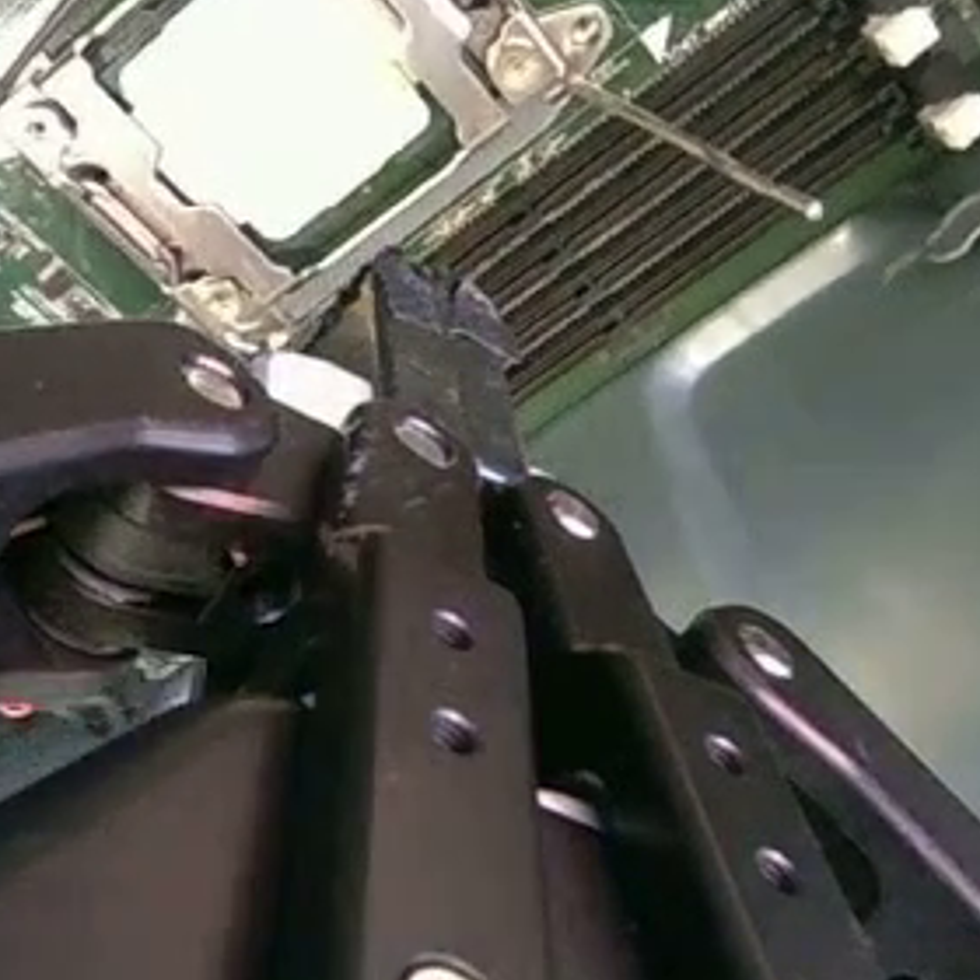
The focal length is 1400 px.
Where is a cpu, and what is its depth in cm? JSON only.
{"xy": [274, 89], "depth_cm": 23.7}
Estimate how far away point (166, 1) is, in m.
0.23
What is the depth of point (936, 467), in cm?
21.5
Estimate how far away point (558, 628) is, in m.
0.11
